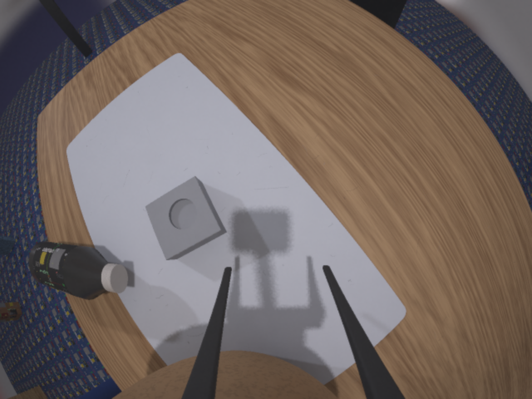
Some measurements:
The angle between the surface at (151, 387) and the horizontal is 88°.
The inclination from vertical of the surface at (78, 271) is 59°.
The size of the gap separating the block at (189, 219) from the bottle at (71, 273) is 0.052 m.
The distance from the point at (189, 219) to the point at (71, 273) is 0.144 m.
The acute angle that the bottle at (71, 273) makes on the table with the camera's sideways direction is 2°.
